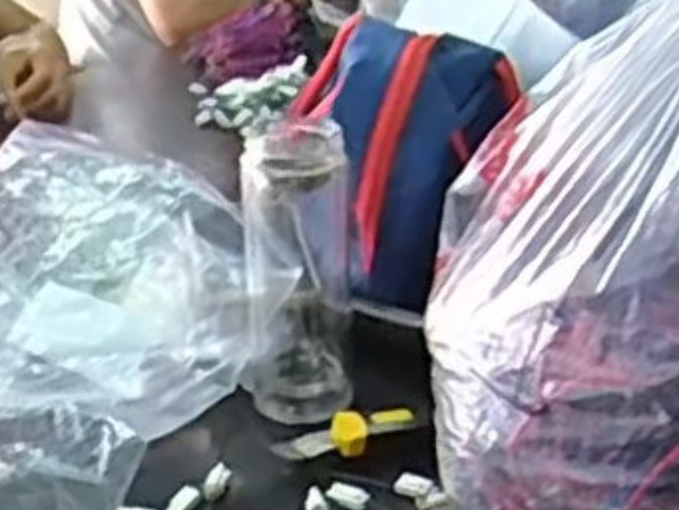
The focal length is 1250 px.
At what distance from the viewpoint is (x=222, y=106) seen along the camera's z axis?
143.6 cm

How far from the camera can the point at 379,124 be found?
0.842 meters

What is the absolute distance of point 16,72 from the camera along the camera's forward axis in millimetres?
1343

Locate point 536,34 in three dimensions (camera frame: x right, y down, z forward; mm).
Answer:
(155, -171, 980)

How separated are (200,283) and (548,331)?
30.8cm

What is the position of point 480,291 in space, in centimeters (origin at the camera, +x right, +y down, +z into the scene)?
(8.0, 2.1, 69.9)

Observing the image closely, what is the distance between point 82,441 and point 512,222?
266 millimetres

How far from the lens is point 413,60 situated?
888mm

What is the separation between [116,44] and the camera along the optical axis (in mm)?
2065

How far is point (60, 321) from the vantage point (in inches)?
31.48

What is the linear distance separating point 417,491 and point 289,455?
83 millimetres

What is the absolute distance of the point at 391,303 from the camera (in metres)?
0.836

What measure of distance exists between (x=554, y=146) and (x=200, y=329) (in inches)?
10.65

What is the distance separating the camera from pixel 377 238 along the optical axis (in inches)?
32.89

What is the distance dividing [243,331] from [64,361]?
0.116m

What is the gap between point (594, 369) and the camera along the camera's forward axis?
61.5 centimetres

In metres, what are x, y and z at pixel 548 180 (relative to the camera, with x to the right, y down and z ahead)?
(0.117, -0.041, 0.694)
